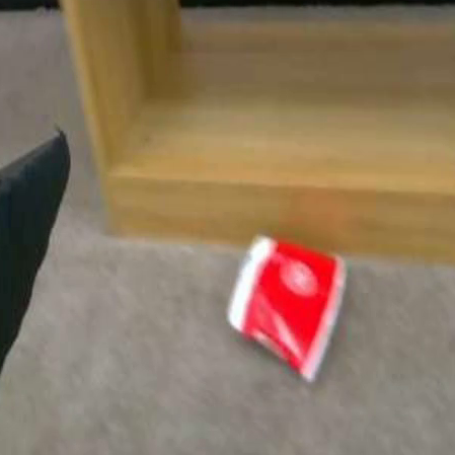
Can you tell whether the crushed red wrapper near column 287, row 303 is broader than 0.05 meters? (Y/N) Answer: Y.
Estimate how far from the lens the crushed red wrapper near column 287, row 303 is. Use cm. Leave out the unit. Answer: 58.2
